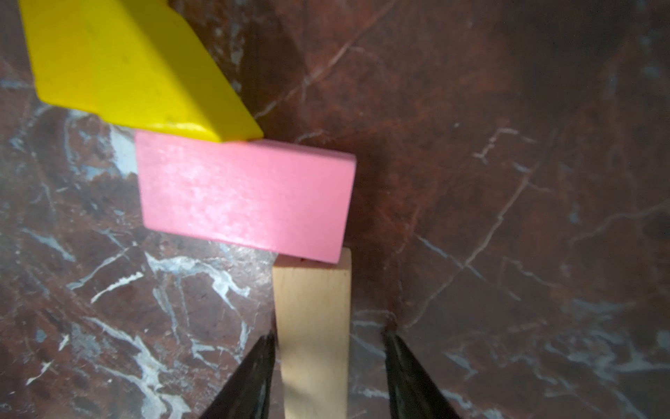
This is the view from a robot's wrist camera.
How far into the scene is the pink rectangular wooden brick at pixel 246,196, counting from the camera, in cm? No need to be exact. 7
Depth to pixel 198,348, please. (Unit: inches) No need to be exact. 4
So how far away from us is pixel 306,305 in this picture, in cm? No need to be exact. 7
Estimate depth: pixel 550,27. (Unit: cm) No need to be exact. 6
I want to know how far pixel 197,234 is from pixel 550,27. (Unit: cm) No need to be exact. 11
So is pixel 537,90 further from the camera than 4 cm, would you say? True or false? true
